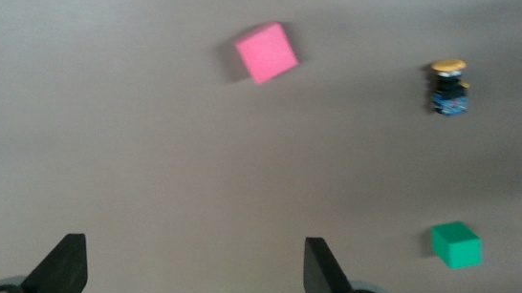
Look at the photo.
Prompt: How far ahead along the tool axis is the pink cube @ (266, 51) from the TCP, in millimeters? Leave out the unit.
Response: 321

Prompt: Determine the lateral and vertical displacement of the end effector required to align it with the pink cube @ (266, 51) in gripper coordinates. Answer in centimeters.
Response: 7.0 right, 12.0 up

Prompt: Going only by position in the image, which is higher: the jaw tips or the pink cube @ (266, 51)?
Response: the pink cube @ (266, 51)

